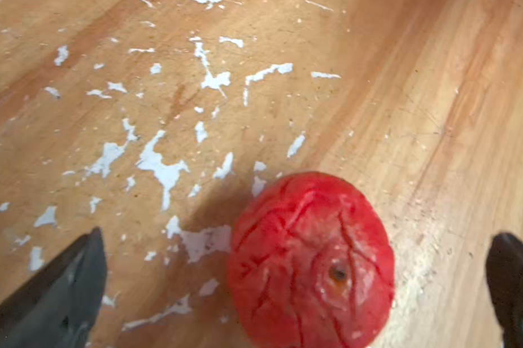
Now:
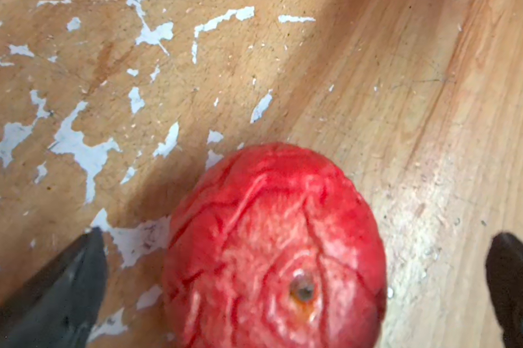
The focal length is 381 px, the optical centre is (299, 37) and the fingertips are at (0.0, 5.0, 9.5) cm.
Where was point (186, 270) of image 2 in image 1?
[259, 253]
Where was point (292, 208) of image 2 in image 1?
[332, 215]
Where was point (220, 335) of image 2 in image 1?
[283, 297]
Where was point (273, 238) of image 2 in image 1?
[320, 234]
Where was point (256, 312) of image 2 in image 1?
[308, 283]
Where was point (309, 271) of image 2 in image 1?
[342, 260]
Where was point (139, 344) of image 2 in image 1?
[200, 323]
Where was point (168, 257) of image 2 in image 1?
[239, 248]
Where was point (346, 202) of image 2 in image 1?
[368, 217]
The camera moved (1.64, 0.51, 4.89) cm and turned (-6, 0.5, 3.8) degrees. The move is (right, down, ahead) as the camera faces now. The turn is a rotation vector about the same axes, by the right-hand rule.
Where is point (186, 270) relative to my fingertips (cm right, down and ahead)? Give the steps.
Same point in image 1: (259, 253)
Lens distortion: small
With the camera's turn undone = (259, 253) rotated by (6, -0.5, -3.8) degrees = (270, 205)
Parallax in x = 270 - 186 = 84 px
Pixels from centre = 270 - 299 = -29 px
Depth = (focal length * move right - pixels from centre * move ahead) / parallax = (381 * 1.64 - (-29) * 4.89) / 84 = (624.84 - (-141.81)) / 84 = 766.65 / 84 = 9.1 cm
Right of the camera: about -2.7 cm
Down from the camera: about 5.3 cm
Offset = (right, down, depth) - fingertips = (-2.7, 5.3, 9.1) - (0.0, 5.0, 9.5) = (-2.7, 0.3, -0.4) cm
If I closed now, would that point be between the fingertips? maybe
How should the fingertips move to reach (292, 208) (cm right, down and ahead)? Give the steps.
Same point in image 1: (332, 215)
Lens distortion: small
With the camera's turn undone = (332, 215) rotated by (6, -0.5, -3.8) degrees = (337, 166)
Parallax in x = 337 - 292 = 45 px
Pixels from centre = 337 - 299 = 38 px
Depth = (focal length * move right - pixels from centre * move ahead) / parallax = (381 * 1.64 - 38 * 4.89) / 45 = (624.84 - 185.82) / 45 = 439.02 / 45 = 9.8 cm
Right of the camera: about -0.2 cm
Down from the camera: about 4.1 cm
Offset = (right, down, depth) - fingertips = (-0.2, 4.1, 9.8) - (0.0, 5.0, 9.5) = (-0.2, -0.9, 0.3) cm
If I closed now, would that point be between the fingertips? maybe
